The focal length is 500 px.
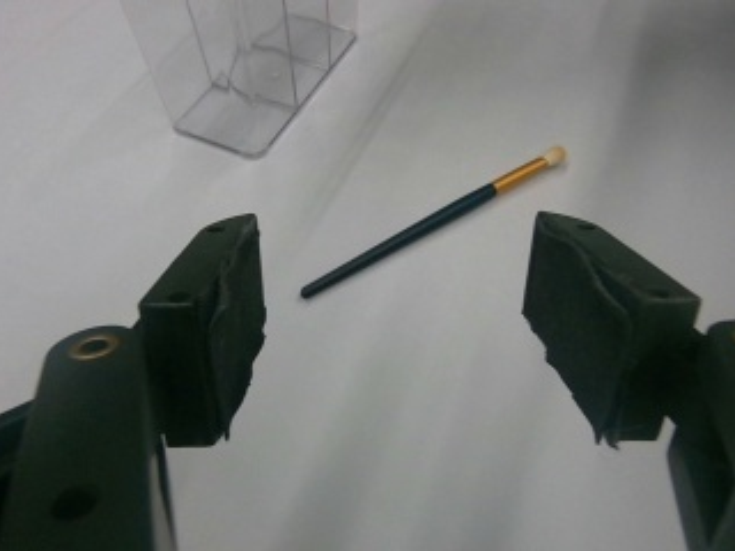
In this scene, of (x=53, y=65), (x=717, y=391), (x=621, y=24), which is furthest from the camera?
(x=621, y=24)

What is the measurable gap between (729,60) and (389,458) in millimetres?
325

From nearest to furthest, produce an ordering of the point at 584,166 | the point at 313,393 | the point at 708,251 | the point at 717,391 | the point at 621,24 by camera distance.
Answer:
the point at 717,391 < the point at 313,393 < the point at 708,251 < the point at 584,166 < the point at 621,24

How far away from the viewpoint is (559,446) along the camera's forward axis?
190 millimetres

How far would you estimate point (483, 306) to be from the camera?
222mm

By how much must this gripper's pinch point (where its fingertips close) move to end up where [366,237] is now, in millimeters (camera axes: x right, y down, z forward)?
(-4, -14, 133)

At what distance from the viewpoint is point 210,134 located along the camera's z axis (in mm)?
275

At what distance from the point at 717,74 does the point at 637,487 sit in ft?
0.867

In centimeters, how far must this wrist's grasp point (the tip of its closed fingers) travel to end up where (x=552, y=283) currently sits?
3.4

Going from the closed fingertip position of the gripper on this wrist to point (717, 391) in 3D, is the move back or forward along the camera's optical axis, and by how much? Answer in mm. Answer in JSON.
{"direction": "back", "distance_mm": 41}

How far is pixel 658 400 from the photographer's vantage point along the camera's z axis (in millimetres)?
80

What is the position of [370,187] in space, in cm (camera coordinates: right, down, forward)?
(0.2, -4.6, 25.8)

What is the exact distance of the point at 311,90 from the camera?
11.50 inches

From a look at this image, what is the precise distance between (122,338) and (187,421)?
17mm

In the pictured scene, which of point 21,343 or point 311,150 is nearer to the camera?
point 21,343

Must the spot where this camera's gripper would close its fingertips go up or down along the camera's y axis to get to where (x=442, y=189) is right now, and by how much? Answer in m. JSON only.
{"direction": "up", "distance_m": 0.040}

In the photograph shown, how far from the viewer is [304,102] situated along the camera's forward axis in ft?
0.957

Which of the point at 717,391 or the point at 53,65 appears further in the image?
the point at 53,65

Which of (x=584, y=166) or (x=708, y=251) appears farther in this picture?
(x=584, y=166)

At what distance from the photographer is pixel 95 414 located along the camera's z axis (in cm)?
6.1

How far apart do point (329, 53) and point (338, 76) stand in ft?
0.049

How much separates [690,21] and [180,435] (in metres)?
0.407

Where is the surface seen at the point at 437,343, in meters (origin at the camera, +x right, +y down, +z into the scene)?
(0.030, 0.029, 0.213)

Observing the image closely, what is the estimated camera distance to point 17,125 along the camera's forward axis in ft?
0.923

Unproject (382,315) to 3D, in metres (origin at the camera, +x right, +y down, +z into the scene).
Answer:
(0.006, 0.018, 0.219)

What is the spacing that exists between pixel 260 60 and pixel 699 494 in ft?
0.776

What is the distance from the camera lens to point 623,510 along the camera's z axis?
17.8 centimetres
